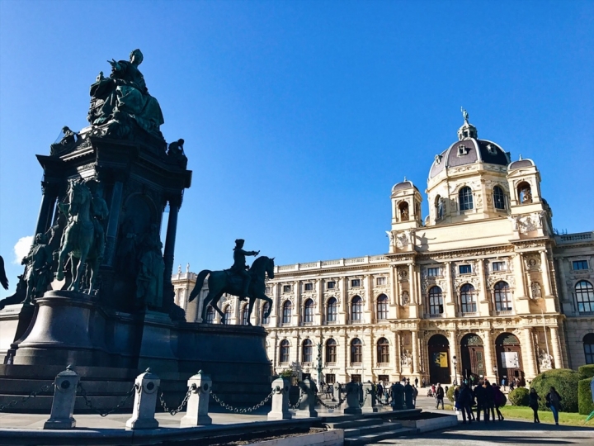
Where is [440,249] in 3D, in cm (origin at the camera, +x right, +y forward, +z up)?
(1687, 5106, -314)

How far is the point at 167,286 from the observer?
15.1m

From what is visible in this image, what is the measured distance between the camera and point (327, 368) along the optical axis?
56.3 m

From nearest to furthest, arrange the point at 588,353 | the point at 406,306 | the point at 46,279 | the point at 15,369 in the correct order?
the point at 15,369, the point at 46,279, the point at 588,353, the point at 406,306

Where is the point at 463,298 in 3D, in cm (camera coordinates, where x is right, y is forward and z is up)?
(1877, 4922, -853)

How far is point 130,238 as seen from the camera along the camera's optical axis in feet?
46.6

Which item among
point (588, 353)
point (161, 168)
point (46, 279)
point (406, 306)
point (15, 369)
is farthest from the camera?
point (406, 306)

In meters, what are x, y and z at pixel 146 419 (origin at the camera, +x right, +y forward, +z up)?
(-2.52, 7.28, -3.29)

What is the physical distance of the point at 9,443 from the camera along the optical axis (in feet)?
20.2

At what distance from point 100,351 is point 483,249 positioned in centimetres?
4546

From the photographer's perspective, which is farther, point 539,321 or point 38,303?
point 539,321

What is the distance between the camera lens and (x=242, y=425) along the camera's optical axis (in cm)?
846

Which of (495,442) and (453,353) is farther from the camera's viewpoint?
(453,353)

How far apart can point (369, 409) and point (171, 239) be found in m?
9.41

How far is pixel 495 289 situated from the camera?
47.6 meters

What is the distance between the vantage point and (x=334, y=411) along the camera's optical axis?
45.2ft

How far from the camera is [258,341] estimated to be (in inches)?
611

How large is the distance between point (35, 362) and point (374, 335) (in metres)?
47.6

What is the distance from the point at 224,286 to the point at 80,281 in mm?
5277

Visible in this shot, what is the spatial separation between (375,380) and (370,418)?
42.2m

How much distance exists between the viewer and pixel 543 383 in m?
26.0

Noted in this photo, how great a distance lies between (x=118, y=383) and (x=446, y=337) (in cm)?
4406

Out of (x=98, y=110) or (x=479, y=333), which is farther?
(x=479, y=333)
